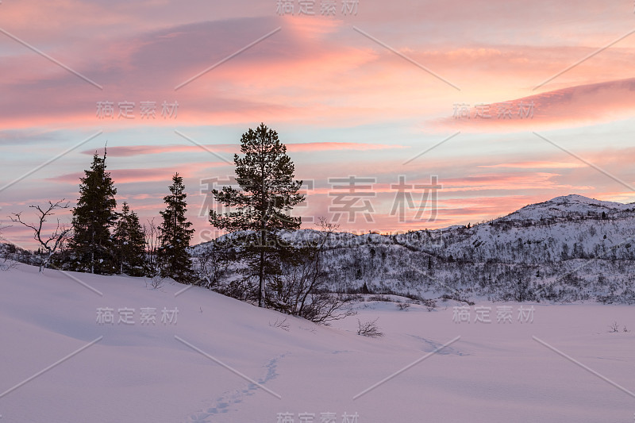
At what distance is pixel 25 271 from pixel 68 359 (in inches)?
359

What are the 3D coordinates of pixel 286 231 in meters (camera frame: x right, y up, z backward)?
(-1.67, -1.06, -25.45)

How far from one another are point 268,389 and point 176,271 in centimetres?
2753

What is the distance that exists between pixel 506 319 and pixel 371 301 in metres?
13.8

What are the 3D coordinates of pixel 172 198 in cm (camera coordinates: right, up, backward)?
(-1071, 94, -3525)

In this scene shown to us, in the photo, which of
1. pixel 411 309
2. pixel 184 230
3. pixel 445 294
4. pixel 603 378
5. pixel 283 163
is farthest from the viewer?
pixel 445 294

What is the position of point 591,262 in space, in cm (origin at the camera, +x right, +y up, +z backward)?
(3940, -730, -6850)

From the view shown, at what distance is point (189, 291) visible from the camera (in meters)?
19.6

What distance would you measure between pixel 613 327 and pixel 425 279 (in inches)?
1912

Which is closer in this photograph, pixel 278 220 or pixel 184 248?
pixel 278 220

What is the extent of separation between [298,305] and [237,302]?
17.6 m

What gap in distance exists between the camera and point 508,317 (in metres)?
36.9

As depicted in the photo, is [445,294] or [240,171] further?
[445,294]

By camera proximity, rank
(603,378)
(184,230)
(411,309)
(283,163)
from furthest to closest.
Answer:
(411,309) → (184,230) → (283,163) → (603,378)

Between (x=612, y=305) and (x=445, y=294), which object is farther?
(x=445, y=294)

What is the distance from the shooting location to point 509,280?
217 ft

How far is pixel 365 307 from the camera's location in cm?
4391

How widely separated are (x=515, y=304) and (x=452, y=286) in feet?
75.2

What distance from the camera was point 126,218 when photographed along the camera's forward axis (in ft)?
124

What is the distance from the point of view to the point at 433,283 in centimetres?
7200

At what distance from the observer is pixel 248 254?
24875 mm

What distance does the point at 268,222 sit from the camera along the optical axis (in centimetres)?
2500

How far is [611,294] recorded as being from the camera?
4994 cm
